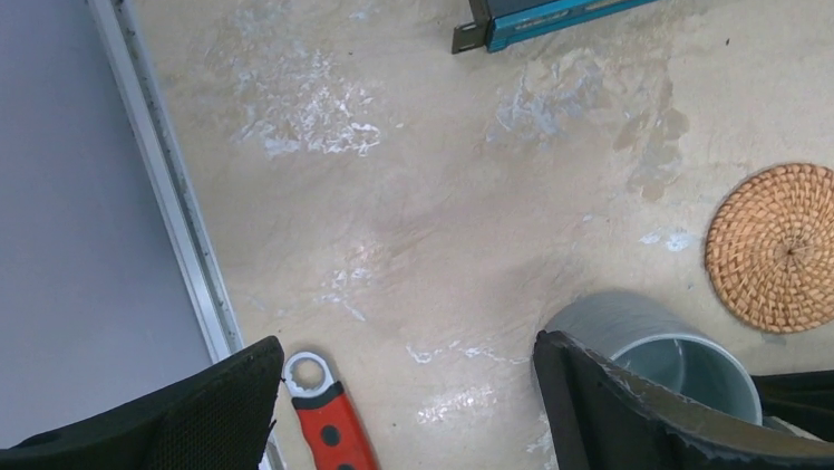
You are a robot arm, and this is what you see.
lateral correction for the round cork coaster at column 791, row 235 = right
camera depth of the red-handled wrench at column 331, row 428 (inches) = 11.9
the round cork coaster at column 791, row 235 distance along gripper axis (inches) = 5.2
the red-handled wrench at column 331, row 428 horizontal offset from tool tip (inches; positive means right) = -2.4
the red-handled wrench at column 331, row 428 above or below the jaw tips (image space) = below
